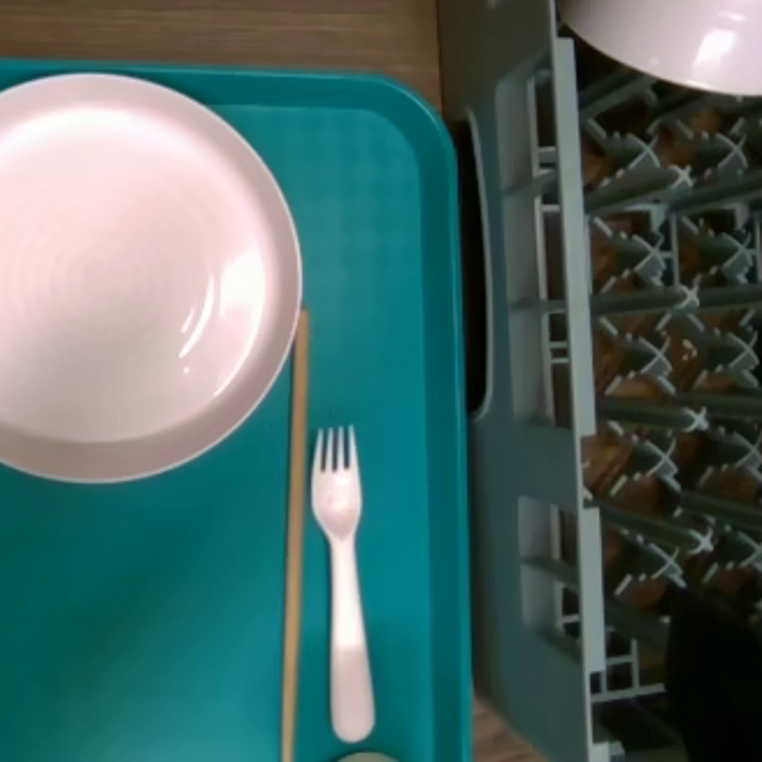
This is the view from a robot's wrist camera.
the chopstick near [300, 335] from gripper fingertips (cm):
28.3
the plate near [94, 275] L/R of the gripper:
left
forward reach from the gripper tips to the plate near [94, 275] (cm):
26.7
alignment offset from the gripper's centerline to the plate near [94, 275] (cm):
10.3 left and 5.6 down
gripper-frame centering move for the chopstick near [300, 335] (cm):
0.5 left and 8.8 down
